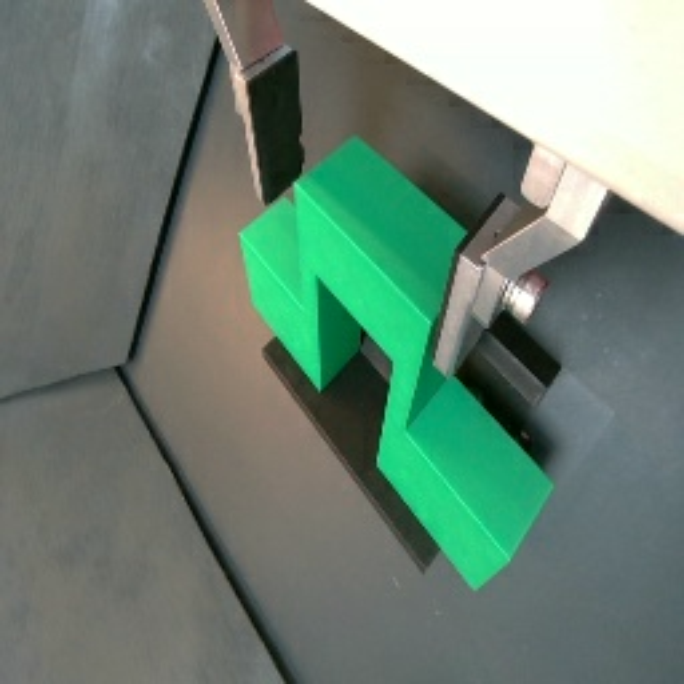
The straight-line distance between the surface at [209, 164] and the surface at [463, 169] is 18.7 cm.
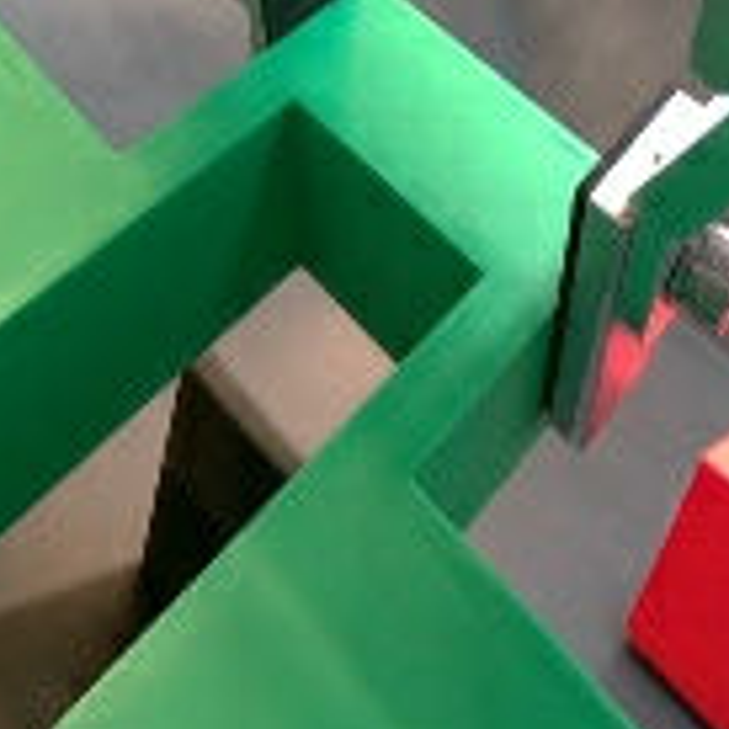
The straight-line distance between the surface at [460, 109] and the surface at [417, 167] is 1.4 cm.
